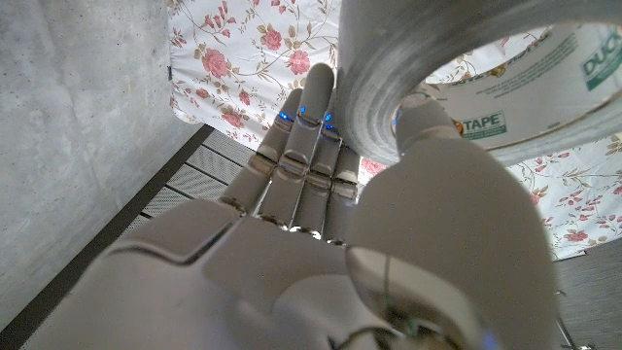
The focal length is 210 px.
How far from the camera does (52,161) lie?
53.4cm

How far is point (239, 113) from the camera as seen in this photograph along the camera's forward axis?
2.249ft

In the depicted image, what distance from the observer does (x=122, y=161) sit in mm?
786

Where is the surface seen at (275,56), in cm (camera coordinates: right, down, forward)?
(-8.4, -30.4, 57.3)

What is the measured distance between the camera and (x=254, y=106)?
2.182ft

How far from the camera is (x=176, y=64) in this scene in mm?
623

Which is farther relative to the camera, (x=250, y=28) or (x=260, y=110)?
(x=260, y=110)

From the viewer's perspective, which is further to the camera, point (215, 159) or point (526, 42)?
point (215, 159)

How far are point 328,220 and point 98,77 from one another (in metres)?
0.714

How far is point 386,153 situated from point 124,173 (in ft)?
3.399

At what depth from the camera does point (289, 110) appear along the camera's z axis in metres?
0.123

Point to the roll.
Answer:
[487, 87]

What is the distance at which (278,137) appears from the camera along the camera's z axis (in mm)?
116

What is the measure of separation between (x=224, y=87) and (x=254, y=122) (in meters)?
0.123

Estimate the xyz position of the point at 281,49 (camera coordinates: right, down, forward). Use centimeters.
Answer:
(-6.7, -31.5, 55.9)

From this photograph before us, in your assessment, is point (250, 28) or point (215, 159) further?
point (215, 159)

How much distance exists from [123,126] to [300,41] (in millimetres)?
618

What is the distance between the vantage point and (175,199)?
1106 mm
